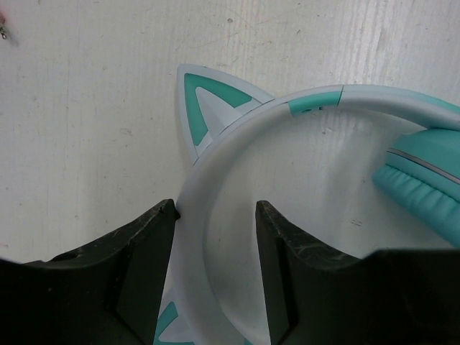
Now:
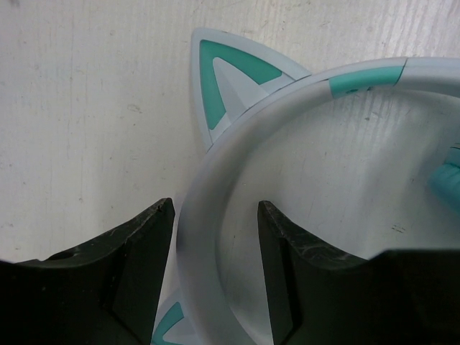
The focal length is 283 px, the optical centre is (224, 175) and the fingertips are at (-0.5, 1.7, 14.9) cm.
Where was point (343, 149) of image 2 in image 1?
[307, 159]
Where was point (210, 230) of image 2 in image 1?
[198, 235]
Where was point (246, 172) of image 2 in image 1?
[227, 182]
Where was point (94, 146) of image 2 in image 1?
[89, 166]
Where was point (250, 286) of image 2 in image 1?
[235, 285]
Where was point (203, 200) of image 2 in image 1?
[191, 208]
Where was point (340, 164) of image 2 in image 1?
[305, 171]
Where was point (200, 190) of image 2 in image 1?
[189, 198]
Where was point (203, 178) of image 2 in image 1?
[190, 188]
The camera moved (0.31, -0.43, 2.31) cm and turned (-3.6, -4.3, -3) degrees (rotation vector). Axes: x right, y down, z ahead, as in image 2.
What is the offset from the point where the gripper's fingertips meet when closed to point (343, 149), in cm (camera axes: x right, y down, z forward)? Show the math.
Same point in image 1: (307, 159)
Lens distortion: small
Corrected for the turn = (307, 159) rotated by (3.6, 4.3, 3) degrees = (332, 146)
Disparity in x = 332 - 343 = -11 px
Pixels from centre = 332 - 224 = 108 px
Depth = (focal length * move right - pixels from centre * move ahead) / disparity = (283 * 0.31 - 108 * 2.31) / (-11) = (87.73 - 249.48) / (-11) = -161.75 / (-11) = 14.7 cm
Right of the camera = (x - centre x) * depth / focal length = (343 - 224) * 14.7 / 283 = 6.2 cm
Down from the camera = (y - centre y) * depth / focal length = (149 - 175) * 14.7 / 283 = -1.4 cm
From the fingertips = (right, down, depth) - fingertips = (6.2, -1.4, 14.7) - (-0.5, 1.7, 14.9) = (6.7, -3.1, -0.2) cm
Is that point where the fingertips would close? no
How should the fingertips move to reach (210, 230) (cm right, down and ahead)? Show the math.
Same point in image 1: (198, 235)
Lens distortion: small
Corrected for the turn = (198, 235) rotated by (3.6, 4.3, 3) degrees = (217, 216)
Disparity in y = 216 - 230 = -14 px
Pixels from centre = 216 - 175 = 41 px
Depth = (focal length * move down - pixels from centre * move ahead) / disparity = (283 * (-0.43) - 41 * 2.31) / (-14) = (-121.69 - 94.71) / (-14) = -216.4 / (-14) = 15.5 cm
Right of the camera = (x - centre x) * depth / focal length = (210 - 224) * 15.5 / 283 = -0.8 cm
Down from the camera = (y - centre y) * depth / focal length = (230 - 175) * 15.5 / 283 = 3.0 cm
From the fingertips = (right, down, depth) - fingertips = (-0.8, 3.0, 15.5) - (-0.5, 1.7, 14.9) = (-0.3, 1.3, 0.6) cm
Is that point where the fingertips would close? maybe
